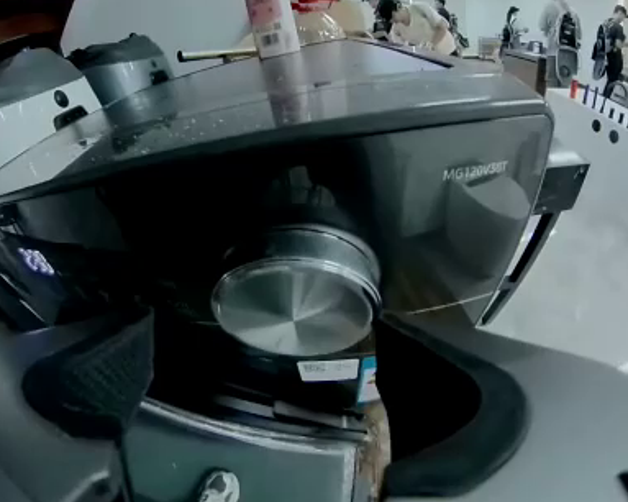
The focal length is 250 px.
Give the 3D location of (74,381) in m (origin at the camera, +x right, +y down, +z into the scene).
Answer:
(-0.053, 0.035, 0.041)

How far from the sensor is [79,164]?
76 mm

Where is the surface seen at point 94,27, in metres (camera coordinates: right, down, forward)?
(-1.284, -1.313, 0.720)

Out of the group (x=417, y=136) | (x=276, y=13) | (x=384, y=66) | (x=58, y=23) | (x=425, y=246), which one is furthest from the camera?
(x=58, y=23)

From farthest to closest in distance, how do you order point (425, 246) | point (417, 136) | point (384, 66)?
point (384, 66), point (425, 246), point (417, 136)

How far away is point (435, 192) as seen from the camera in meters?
0.079

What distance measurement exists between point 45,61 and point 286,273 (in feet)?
2.817

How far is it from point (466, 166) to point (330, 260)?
0.174 feet

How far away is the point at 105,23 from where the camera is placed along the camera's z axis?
731 millimetres

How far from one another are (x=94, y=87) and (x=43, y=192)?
1.163m

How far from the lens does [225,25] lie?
3.079 ft

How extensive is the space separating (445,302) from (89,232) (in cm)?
17.3

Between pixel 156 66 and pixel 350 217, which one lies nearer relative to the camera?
pixel 350 217

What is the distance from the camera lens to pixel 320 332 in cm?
9.9

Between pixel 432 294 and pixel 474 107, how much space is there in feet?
0.263

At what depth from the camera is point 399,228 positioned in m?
0.089

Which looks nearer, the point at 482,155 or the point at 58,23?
the point at 482,155

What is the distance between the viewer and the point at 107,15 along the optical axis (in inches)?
27.52

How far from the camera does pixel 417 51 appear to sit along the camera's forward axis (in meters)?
0.149

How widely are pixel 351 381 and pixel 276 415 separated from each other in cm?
7.0

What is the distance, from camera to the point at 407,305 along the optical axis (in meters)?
0.120

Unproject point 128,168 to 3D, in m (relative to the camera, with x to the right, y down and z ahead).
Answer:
(-0.065, -0.027, 0.068)
